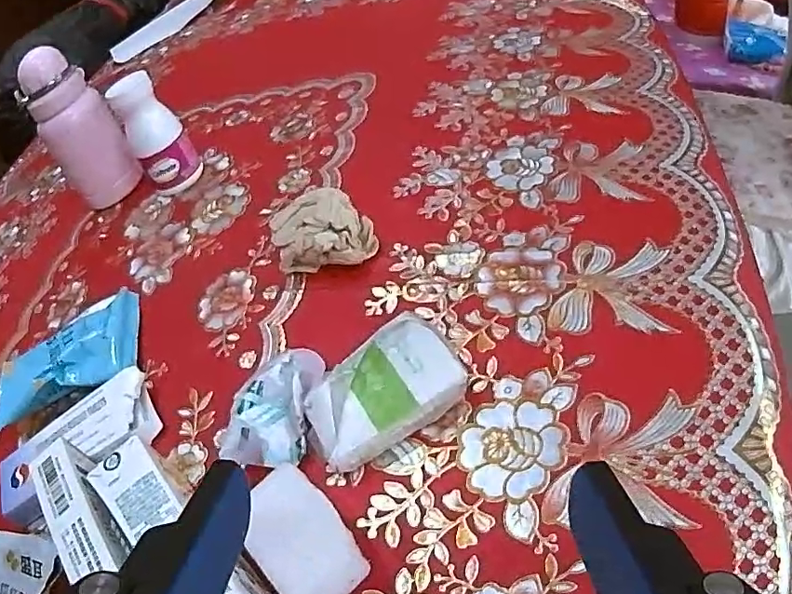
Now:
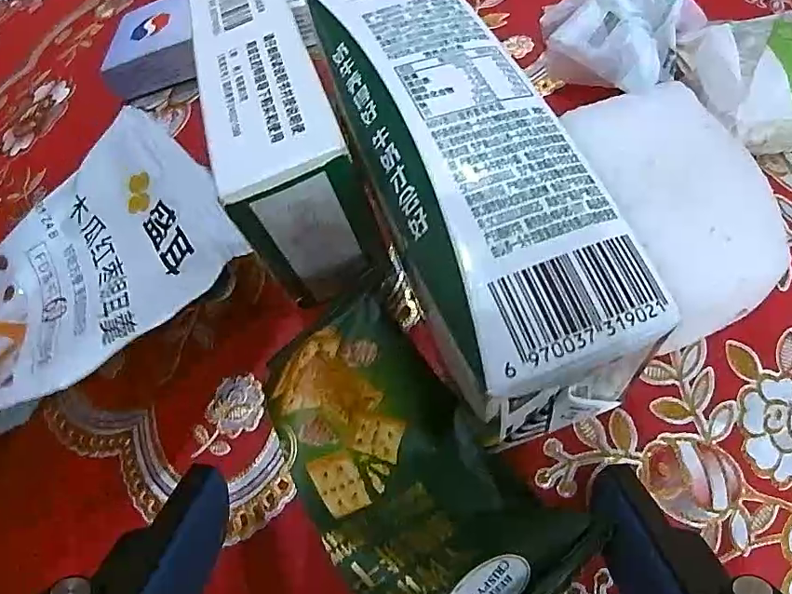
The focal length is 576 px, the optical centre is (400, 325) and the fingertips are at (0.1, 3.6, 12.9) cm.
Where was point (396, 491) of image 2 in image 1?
out of view
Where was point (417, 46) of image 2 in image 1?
[140, 518]
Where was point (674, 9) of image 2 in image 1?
[294, 383]
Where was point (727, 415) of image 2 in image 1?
out of view
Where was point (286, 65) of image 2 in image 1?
[92, 540]
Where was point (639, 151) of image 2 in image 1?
[272, 515]
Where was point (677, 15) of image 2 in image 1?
[297, 386]
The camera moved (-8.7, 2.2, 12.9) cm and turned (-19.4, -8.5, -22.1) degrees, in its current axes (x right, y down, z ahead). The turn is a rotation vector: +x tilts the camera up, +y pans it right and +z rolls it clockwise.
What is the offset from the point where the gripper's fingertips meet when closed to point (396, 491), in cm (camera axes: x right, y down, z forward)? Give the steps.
Same point in image 1: out of view, so can't triangulate
Depth by eye ≈ 10.6 cm
Right of the camera = (x − centre x) × depth / focal length = (396 − 400) × 10.6 / 576 = -0.1 cm
Down from the camera = (y − centre y) × depth / focal length = (491 − 325) × 10.6 / 576 = 3.1 cm
From the fingertips = (right, down, depth) − fingertips = (-0.1, 3.1, 10.6) − (0.1, 3.6, 12.9) = (-0.2, -0.5, -2.3) cm
Would closing now pinch that exact spot? maybe
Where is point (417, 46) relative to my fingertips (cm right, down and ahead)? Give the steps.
Same point in image 1: (140, 518)
Lens distortion: too large to triangulate
Depth by eye ≈ 10.9 cm
Right of the camera ≈ 0.4 cm
Down from the camera ≈ -5.8 cm
From the fingertips = (right, down, depth) − fingertips = (0.4, -5.8, 10.9) − (0.1, 3.6, 12.9) = (0.3, -9.4, -2.0) cm
Would closing now pinch that exact spot? no
